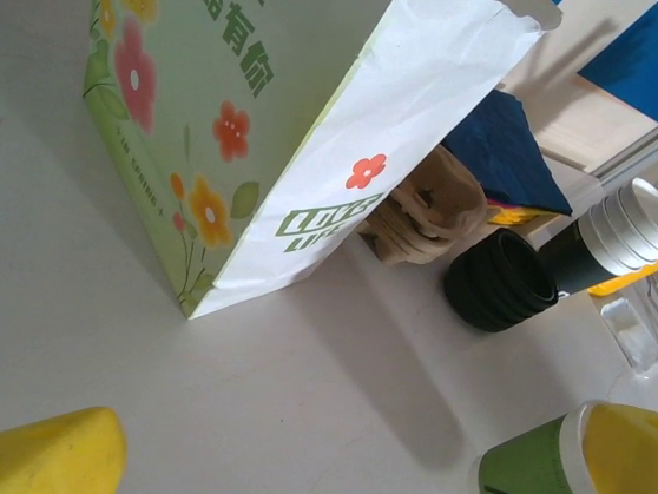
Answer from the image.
- fingertips → the green cup located at (533, 483): 0.26 m
